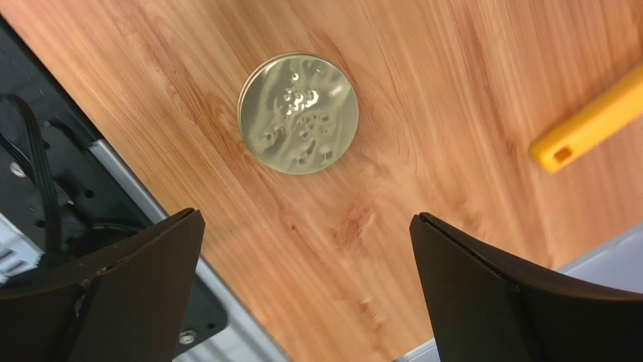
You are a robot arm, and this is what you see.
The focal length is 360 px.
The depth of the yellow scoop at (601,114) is 0.276 meters.
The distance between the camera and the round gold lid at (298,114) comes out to 0.247 meters.
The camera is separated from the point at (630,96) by 0.271 meters.
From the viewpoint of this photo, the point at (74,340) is 0.069 meters away.
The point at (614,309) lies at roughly 0.053 meters from the camera.
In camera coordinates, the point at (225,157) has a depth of 0.259 meters.
